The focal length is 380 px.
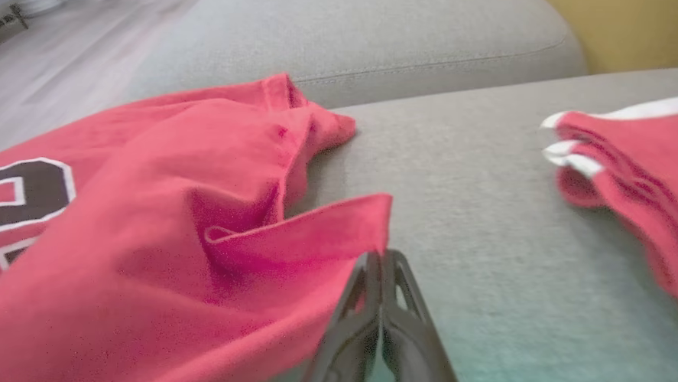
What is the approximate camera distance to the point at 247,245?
0.449 feet

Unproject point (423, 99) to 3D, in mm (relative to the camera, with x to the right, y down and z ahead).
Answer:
(57, -61, 259)

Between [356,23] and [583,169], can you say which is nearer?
[583,169]

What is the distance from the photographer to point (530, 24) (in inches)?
16.33

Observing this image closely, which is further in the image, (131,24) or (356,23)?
(131,24)

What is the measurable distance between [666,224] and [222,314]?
0.446 ft

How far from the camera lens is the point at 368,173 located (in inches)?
7.67

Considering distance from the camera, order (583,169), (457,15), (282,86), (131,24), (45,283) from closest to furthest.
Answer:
(45,283), (583,169), (282,86), (457,15), (131,24)

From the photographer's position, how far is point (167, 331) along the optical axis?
0.111 m

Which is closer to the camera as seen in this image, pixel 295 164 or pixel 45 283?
pixel 45 283

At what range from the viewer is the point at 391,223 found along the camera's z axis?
0.532 feet

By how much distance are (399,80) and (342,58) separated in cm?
6.5

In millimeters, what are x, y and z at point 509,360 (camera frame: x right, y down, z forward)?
(53, 53, 108)

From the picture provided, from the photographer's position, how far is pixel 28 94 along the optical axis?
156.9cm

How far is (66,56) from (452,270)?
2249 mm

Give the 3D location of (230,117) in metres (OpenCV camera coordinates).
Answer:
(-0.054, -0.037, 0.202)

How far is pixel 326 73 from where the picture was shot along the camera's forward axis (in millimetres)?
416

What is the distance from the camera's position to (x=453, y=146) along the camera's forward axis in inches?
8.04

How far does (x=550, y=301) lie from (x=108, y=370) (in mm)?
138

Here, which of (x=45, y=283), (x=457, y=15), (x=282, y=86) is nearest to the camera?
(x=45, y=283)

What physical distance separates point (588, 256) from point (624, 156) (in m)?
0.039

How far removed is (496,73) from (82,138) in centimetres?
36.2

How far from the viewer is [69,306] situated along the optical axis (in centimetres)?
10.4
